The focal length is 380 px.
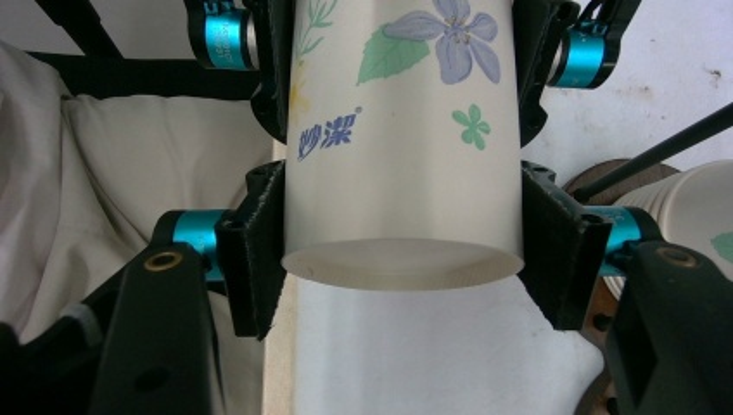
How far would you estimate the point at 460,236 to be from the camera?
0.063 metres

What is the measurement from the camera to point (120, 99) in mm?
353

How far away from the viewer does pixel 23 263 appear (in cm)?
28.3

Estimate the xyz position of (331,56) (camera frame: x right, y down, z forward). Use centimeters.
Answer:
(-0.7, -2.9, 7.3)

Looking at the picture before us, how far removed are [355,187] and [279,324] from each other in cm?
14.4

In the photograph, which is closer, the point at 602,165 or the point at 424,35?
the point at 424,35

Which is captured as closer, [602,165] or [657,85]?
[602,165]

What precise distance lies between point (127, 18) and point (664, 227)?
1.063 meters

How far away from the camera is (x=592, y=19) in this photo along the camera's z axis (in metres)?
0.097

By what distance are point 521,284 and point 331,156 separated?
0.539 ft

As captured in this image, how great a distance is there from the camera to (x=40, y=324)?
285 mm

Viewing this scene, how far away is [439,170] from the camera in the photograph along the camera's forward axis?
6.4 centimetres

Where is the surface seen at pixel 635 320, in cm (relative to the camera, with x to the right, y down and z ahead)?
(4.6, 2.0, 6.4)

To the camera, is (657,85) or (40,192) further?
(40,192)

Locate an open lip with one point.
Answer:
(401,263)

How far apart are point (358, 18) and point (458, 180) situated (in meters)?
0.037

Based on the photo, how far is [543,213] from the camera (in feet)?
0.257

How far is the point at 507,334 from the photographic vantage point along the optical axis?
191 millimetres
